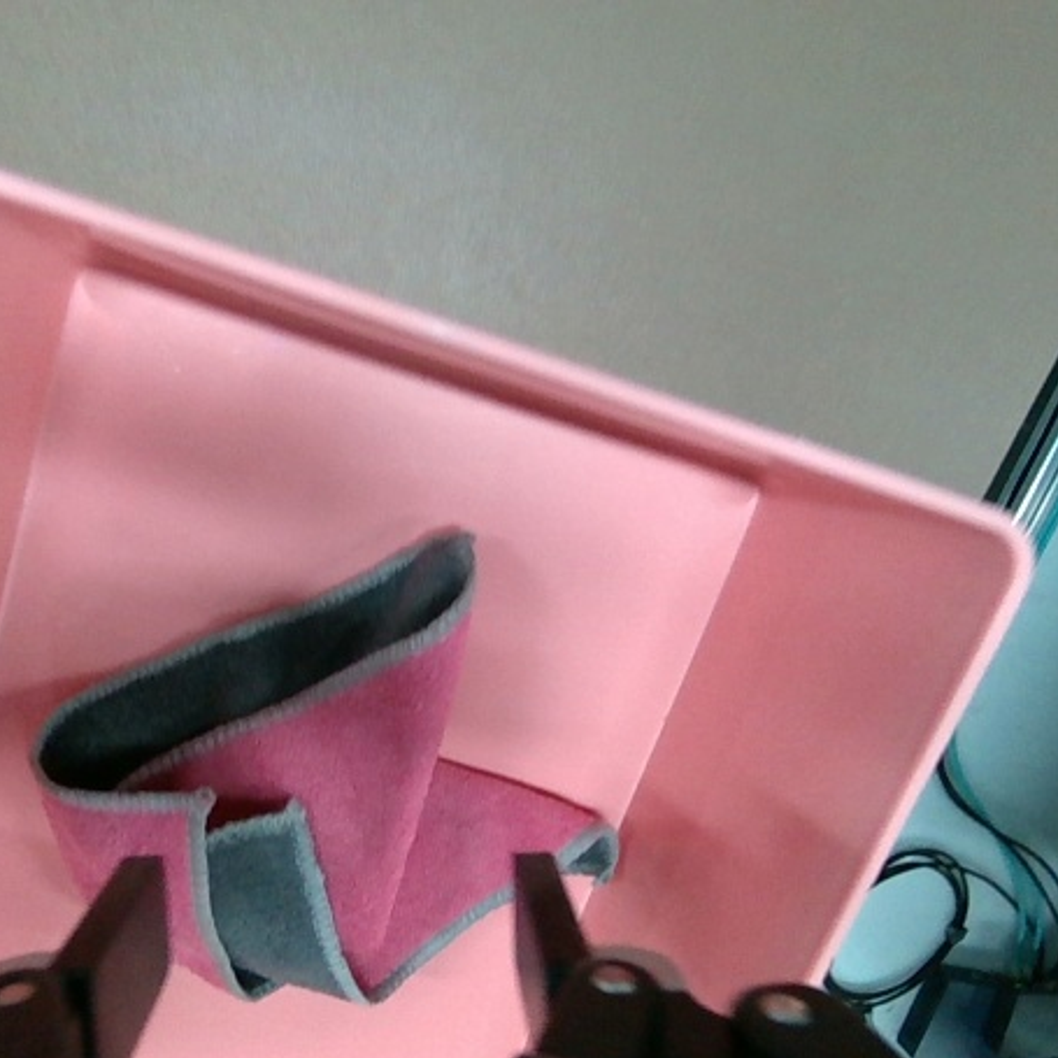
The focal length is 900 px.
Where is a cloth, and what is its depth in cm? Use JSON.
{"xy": [349, 747], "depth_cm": 27.2}
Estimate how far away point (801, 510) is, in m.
0.272
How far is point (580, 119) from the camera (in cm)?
25.4
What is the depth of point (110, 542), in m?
0.272
